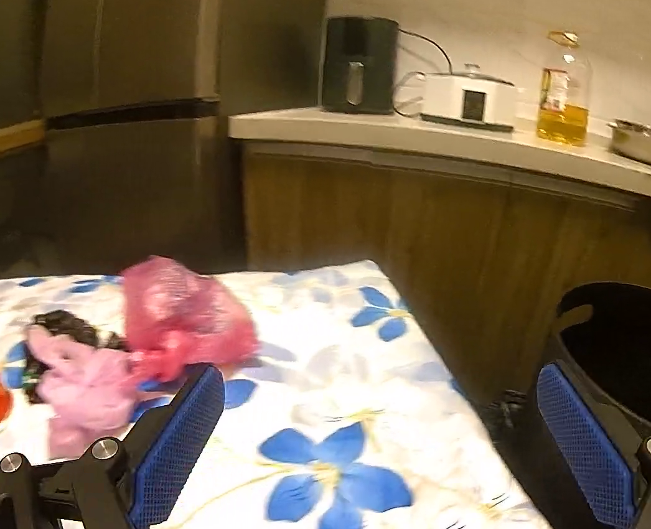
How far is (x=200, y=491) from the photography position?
194 mm

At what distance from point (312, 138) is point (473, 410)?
2.159ft

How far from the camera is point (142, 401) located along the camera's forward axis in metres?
0.259

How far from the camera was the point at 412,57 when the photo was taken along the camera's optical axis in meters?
1.126

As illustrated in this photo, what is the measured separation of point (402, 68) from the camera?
1158 millimetres

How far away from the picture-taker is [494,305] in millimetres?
816

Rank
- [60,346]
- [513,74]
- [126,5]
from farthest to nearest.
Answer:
[513,74] > [126,5] > [60,346]

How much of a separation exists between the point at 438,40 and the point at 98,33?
103.8 cm

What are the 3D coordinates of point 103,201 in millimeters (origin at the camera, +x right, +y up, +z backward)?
(-622, 170, -931)

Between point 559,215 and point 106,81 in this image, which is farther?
point 106,81

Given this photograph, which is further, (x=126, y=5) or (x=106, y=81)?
(x=106, y=81)

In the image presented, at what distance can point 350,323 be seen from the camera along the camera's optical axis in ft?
1.295

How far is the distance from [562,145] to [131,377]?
95.7 cm

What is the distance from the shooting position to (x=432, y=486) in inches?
8.32

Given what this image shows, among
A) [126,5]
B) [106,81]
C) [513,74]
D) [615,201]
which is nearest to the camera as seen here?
[615,201]

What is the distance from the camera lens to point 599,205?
64.4 cm

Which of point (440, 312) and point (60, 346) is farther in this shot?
point (440, 312)

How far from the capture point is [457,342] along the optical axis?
0.889 metres

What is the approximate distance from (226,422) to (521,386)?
2.923ft

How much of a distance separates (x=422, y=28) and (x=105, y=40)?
97.2 cm

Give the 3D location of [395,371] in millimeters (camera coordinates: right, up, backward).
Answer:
(60, -93, -323)

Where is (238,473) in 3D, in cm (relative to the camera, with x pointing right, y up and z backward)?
(-5.8, -12.9, -21.0)

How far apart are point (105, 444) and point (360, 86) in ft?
3.494
